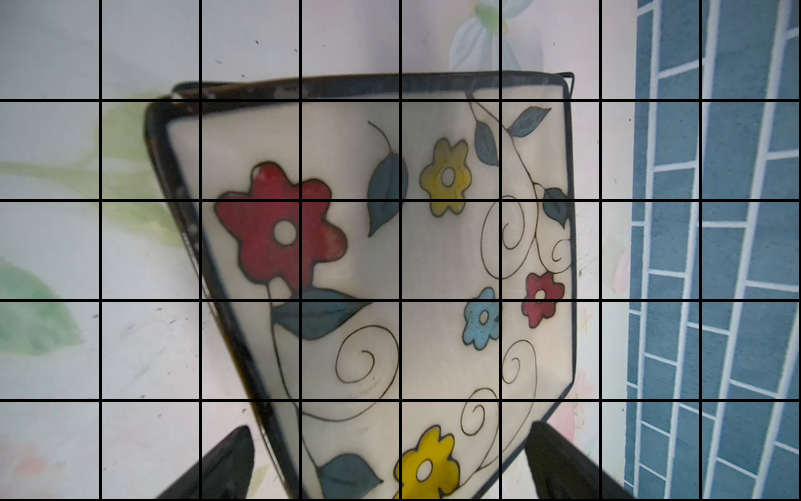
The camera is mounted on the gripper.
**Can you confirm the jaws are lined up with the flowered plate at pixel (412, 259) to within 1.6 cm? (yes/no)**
No

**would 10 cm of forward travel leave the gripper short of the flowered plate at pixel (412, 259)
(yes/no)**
No

